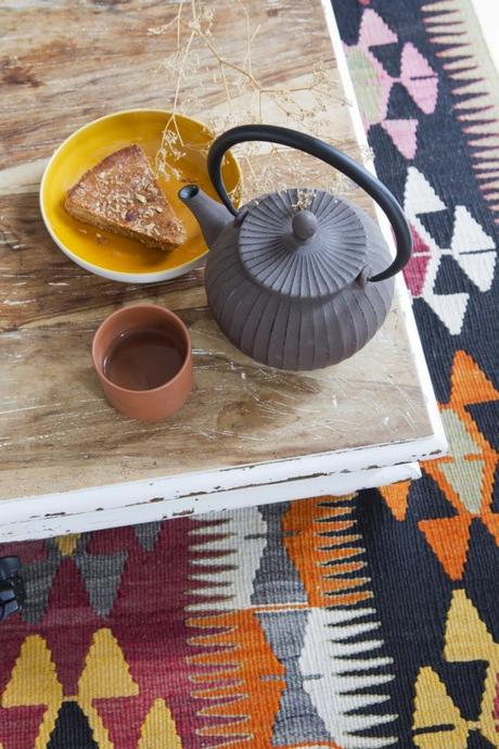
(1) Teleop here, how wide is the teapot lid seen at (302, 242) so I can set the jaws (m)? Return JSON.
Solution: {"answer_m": 0.093}
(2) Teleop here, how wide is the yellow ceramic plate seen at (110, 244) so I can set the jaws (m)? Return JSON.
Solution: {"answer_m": 0.154}
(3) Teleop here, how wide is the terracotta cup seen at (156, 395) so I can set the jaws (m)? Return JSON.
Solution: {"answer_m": 0.075}
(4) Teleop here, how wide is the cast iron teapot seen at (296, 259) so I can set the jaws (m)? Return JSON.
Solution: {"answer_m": 0.157}
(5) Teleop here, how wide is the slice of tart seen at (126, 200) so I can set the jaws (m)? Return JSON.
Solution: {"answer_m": 0.066}
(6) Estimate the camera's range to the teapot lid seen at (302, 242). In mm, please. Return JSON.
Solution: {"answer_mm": 854}
